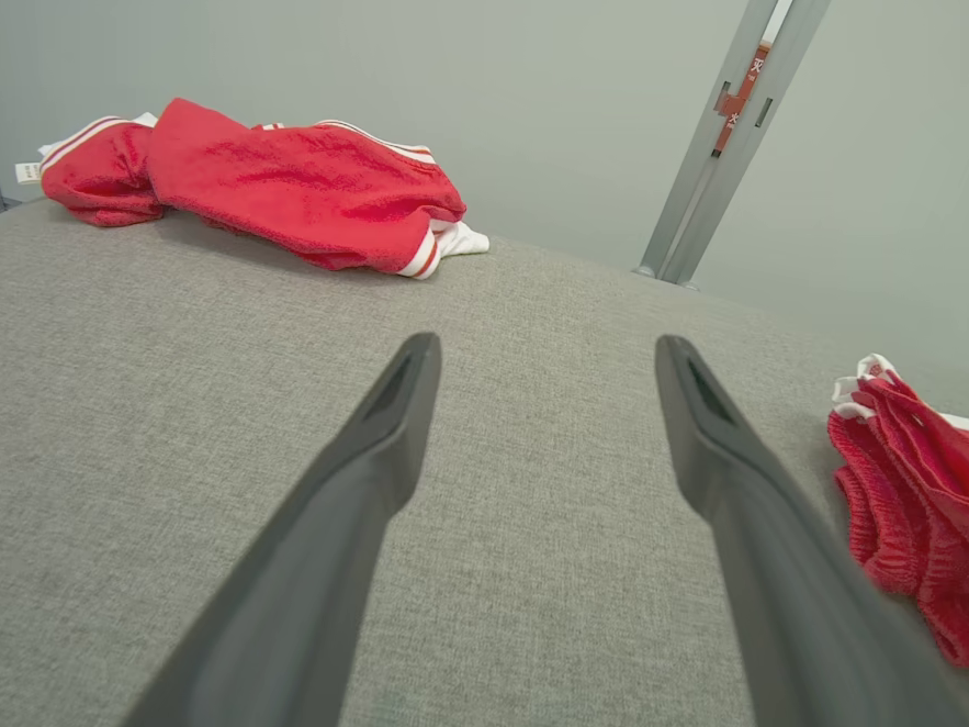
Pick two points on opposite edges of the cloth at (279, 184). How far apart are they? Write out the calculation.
Actual size ≈ 25.9 cm
Opposite edges: (57, 143), (461, 219)
Size in pixels = √((461 - 57)² + (219 - 143)²) = 411 px
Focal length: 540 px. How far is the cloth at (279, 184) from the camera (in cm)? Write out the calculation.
Distance from the camera = focal length × actual size / size in pixels = 540 × 25.9 / 411 = 34.0 cm
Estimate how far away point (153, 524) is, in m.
0.184
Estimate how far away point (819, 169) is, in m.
0.680
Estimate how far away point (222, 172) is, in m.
0.319
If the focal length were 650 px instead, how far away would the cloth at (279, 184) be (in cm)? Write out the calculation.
Distance from the camera = focal length × actual size / size in pixels = 650 × 25.9 / 411 = 41.0 cm
